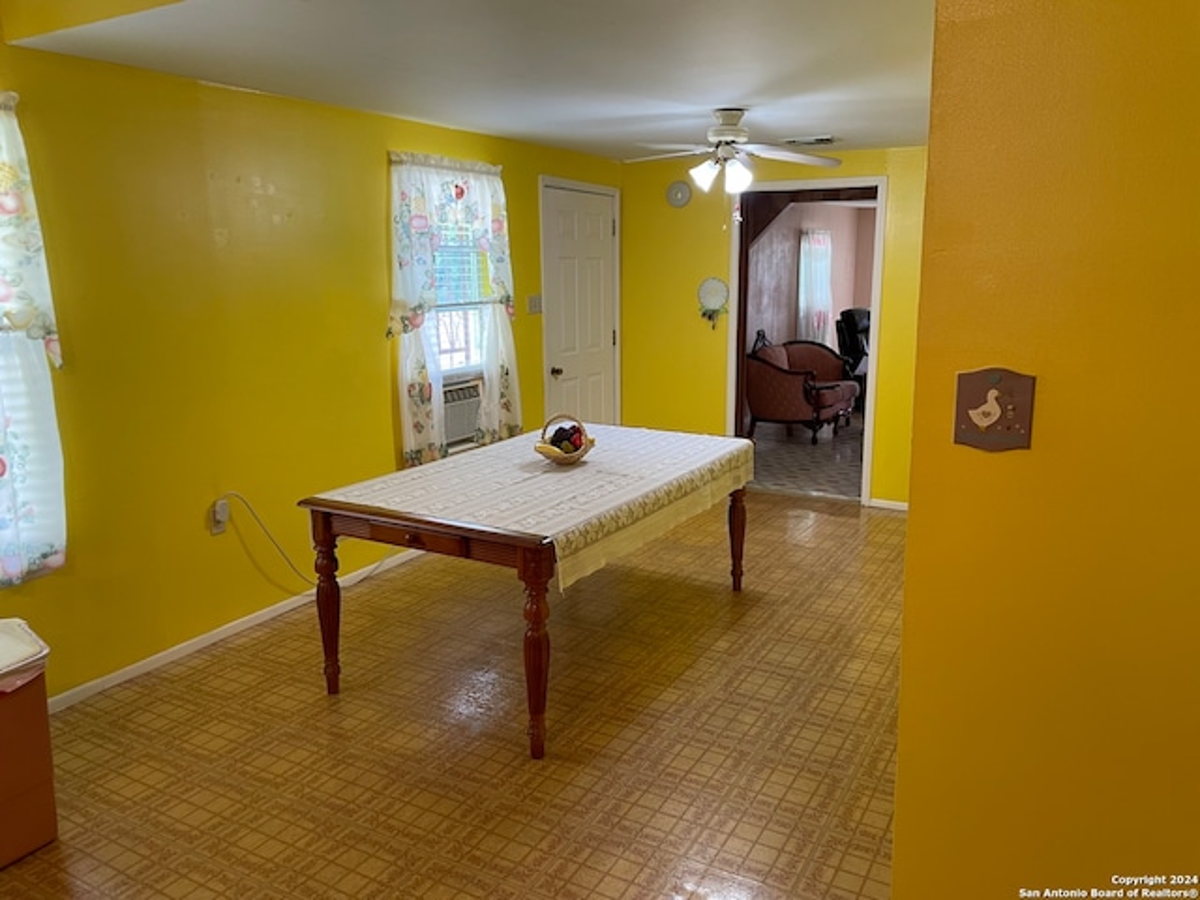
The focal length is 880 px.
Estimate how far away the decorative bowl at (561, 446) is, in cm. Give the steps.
Edge pixels: (541, 428), (589, 452)
Actual size ≈ 21.0 cm
Size in pixels = sqrt((589 - 541)^2 + (452 - 428)^2) = 54 px
Depth = focal length * actual size / size in pixels = 880 * 21.0 / 54 = 342.2 cm
